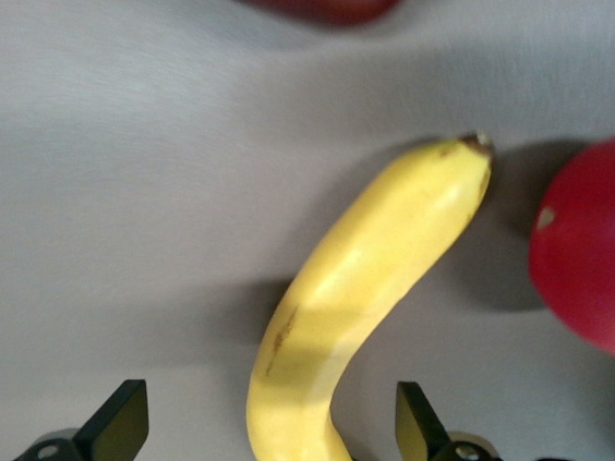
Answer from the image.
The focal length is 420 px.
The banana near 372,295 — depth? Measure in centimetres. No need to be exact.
16 centimetres.
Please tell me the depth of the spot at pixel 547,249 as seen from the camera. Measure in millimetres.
147 millimetres.
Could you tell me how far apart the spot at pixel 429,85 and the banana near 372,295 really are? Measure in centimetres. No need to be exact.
8 centimetres.
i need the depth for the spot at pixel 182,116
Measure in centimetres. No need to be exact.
17 centimetres.
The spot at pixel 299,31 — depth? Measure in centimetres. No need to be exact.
16 centimetres.
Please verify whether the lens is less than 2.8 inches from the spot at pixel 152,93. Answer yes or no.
No.
